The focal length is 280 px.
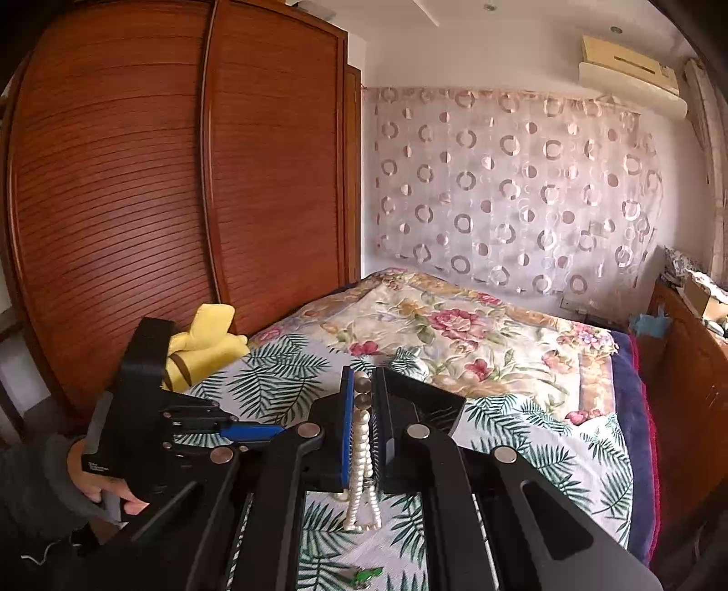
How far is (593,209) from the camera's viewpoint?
4.300 ft

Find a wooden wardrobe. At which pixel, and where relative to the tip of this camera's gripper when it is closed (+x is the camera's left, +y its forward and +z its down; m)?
[137,205], offset (0.681, 0.469, -0.343)

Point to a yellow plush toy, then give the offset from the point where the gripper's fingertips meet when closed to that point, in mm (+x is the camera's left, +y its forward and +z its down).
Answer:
(205, 341), offset (414, 521, 55)

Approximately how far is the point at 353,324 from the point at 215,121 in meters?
0.911

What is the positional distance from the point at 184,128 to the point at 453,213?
71.61 inches

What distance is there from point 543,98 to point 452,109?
27.39 inches

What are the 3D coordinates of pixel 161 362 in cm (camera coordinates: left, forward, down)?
(11.3, 12.6, 3.1)

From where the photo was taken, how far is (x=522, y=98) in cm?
127.8

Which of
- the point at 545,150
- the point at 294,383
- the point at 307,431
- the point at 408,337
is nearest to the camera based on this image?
the point at 307,431

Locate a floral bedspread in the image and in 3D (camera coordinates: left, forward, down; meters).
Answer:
[455,328], at (-0.386, 1.120, 0.088)

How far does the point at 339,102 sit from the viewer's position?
1.089 metres

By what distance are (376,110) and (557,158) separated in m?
1.464

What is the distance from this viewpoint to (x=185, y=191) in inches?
28.51

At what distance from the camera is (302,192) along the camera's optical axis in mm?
1123

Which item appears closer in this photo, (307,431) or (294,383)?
(307,431)

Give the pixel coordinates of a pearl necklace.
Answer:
[362, 464]

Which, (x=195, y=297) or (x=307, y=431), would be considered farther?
(x=195, y=297)

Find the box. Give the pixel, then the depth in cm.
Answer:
(423, 403), 34.8 cm

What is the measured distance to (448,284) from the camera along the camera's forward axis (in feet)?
4.865

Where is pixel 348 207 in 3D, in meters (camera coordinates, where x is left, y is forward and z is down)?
(0.075, 1.386, -0.511)

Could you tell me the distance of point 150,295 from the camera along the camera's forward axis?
2.354ft

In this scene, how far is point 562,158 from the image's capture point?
131.4 cm
